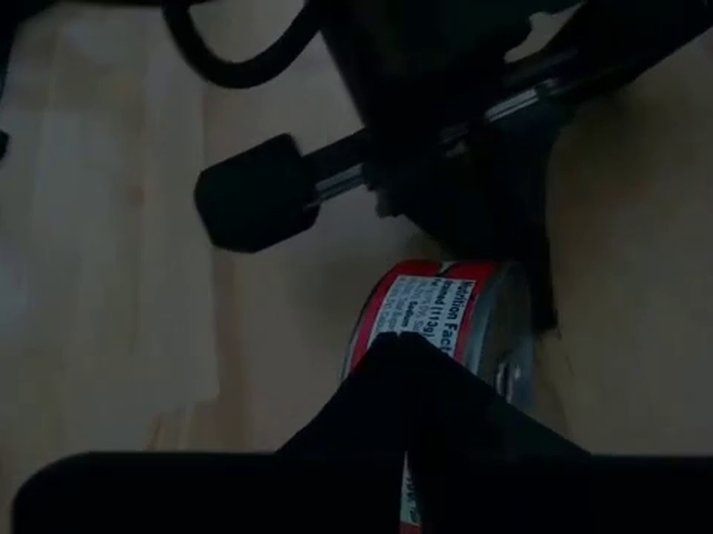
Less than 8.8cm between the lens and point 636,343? No.
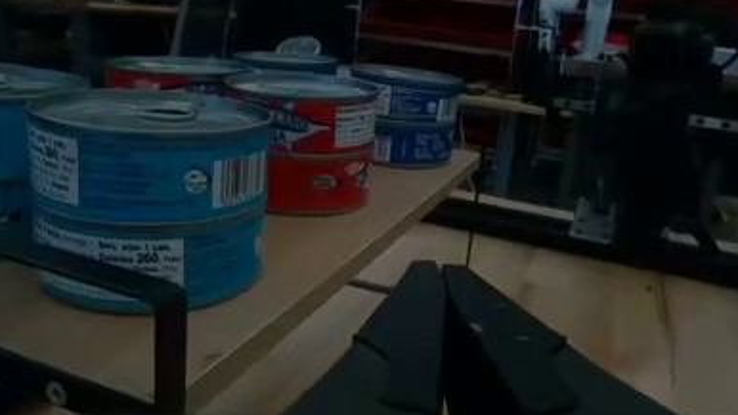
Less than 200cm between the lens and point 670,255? Yes.
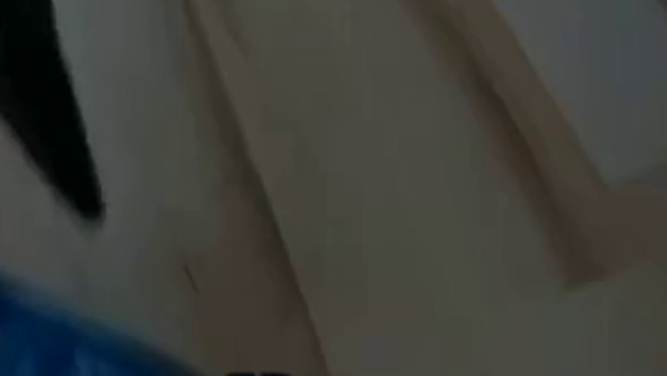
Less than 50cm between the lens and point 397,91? Yes.
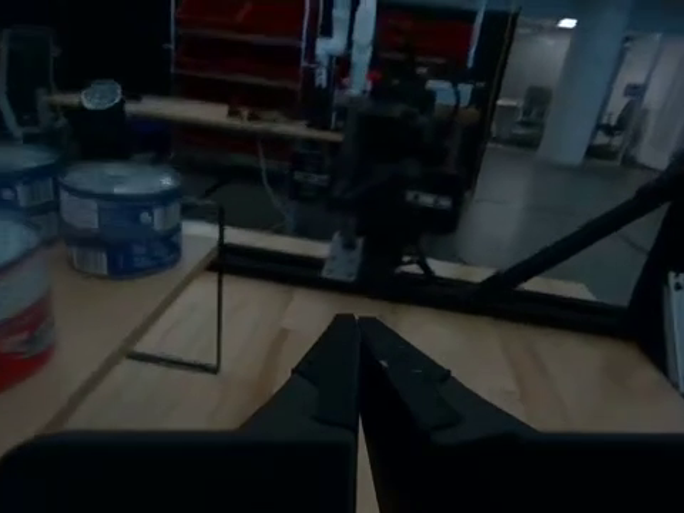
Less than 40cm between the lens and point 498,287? No.
